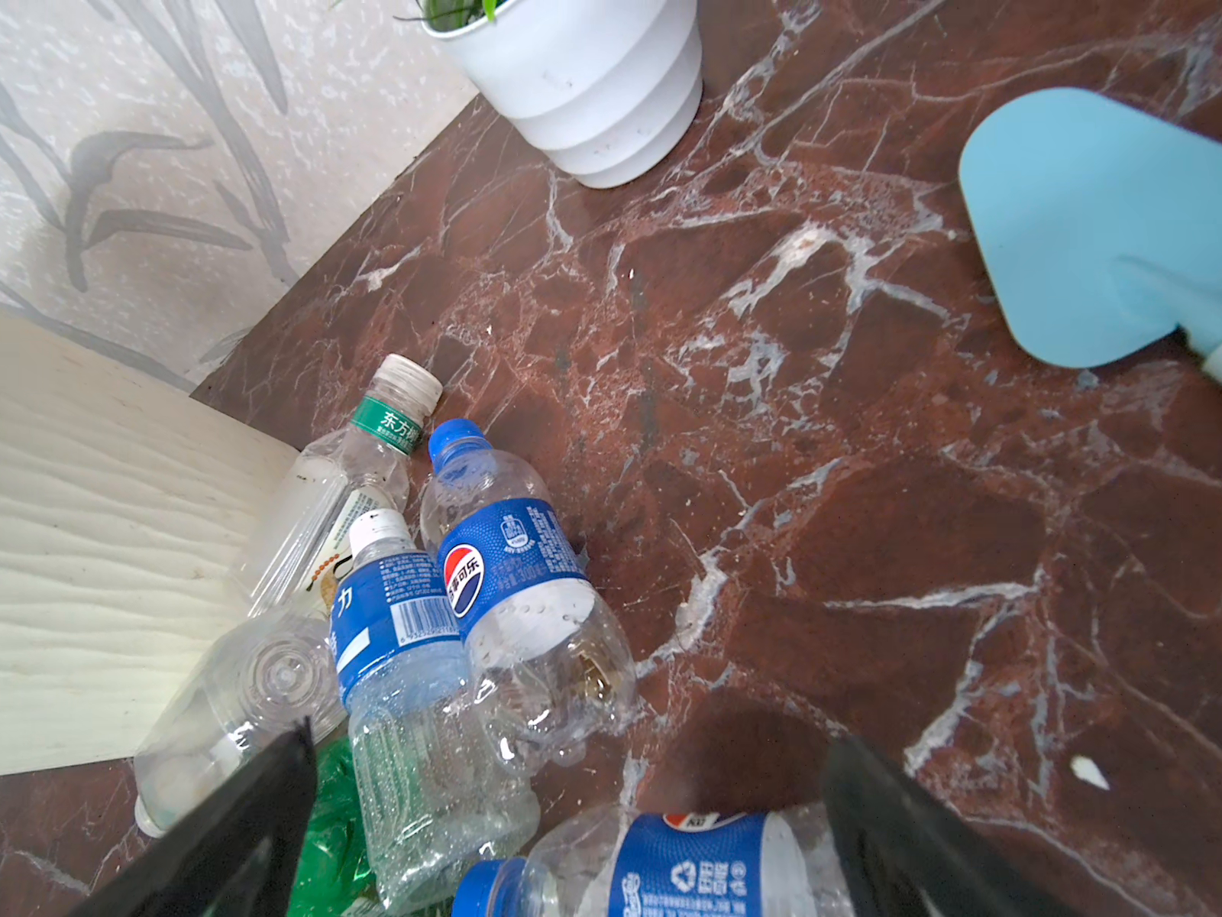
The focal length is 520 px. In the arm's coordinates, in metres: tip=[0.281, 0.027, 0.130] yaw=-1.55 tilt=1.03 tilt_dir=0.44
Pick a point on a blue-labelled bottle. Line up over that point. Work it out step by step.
Blue-labelled bottle: at (680, 866)
Where the gripper would land: (746, 735)
Offset right in the picture ≈ -0.007 m
Offset up in the picture ≈ -0.028 m
Picture right, in the arm's axes = (cos(yaw), sin(yaw)) = (cos(-1.55), sin(-1.55)) = (0.021, -1.000)
Picture up, in the arm's axes = (-sin(yaw), cos(yaw)) = (1.000, 0.021)
Move = offset right × picture right + offset up × picture up = -0.007 × (0.021, -1.000) + (-0.028) × (1.000, 0.021) = (-0.028, 0.006) m
New position = tip + move = (0.281, 0.027) + (-0.028, 0.006) = (0.253, 0.033) m
Length of the move = √((-0.028)² + 0.006²) = 0.029 m
Lined up already (within 0.02 m)? 0.029 ≥ 0.02, so no
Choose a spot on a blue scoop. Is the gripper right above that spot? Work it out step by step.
Blue scoop: at (1119, 231)
Where the gripper would land: (746, 735)
Offset right in the picture ≈ 0.143 m
Offset up in the picture ≈ 0.136 m
Picture right, in the arm's axes = (cos(yaw), sin(yaw)) = (cos(-1.55), sin(-1.55)) = (0.021, -1.000)
Picture up, in the arm's axes = (-sin(yaw), cos(yaw)) = (1.000, 0.021)
Move = offset right × picture right + offset up × picture up = 0.143 × (0.021, -1.000) + 0.136 × (1.000, 0.021) = (0.139, -0.140) m
New position = tip + move = (0.281, 0.027) + (0.139, -0.140) = (0.420, -0.113) m
Length of the move = √(0.139² + (-0.140)²) = 0.197 m
Lined up (within 0.02 m)? 0.197 ≥ 0.02, so no
